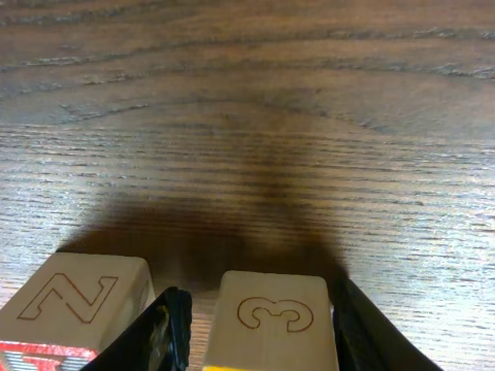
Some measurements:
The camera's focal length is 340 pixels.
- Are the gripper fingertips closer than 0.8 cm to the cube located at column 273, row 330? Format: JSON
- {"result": false}
